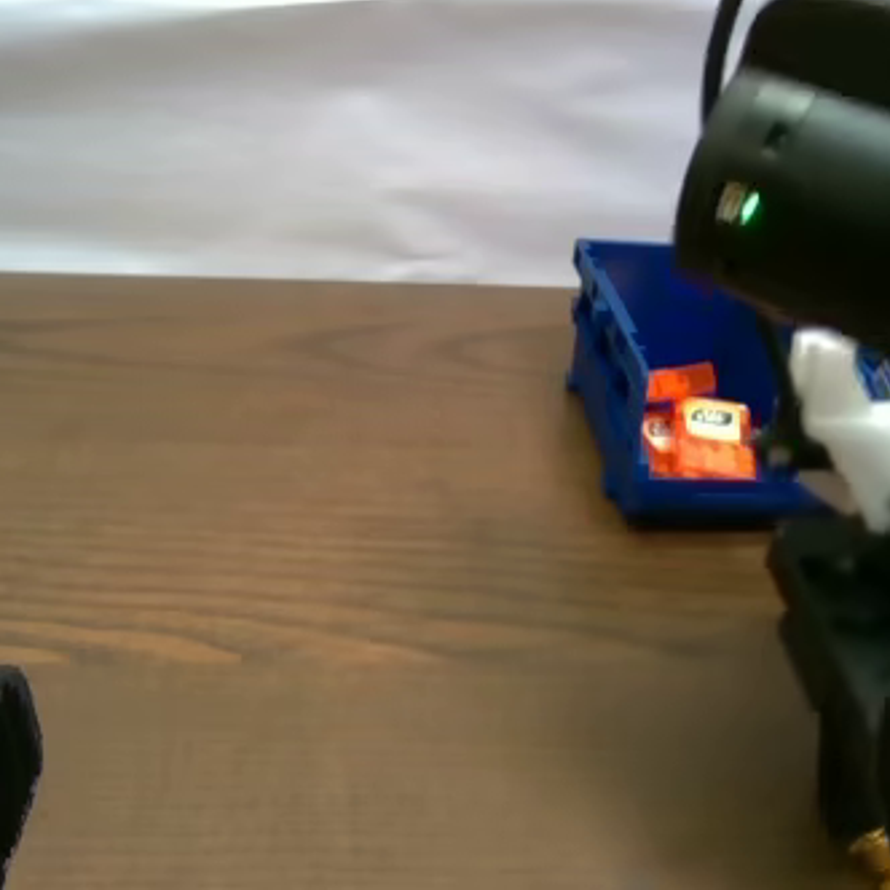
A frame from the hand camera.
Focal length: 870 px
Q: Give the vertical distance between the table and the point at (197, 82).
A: around 13.3 centimeters
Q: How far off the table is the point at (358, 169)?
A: around 8.2 centimeters
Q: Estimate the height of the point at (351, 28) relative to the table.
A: around 16.9 centimeters
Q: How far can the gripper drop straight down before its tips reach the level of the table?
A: around 17.0 centimeters
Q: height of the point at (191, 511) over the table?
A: around 0.0 centimeters
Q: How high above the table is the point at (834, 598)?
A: around 10.9 centimeters
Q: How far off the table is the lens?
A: around 25.1 centimeters
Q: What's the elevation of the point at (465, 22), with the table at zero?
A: around 17.7 centimeters
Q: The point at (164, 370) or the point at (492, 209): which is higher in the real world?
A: the point at (492, 209)
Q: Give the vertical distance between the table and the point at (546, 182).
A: around 8.0 centimeters
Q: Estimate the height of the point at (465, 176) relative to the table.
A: around 8.1 centimeters
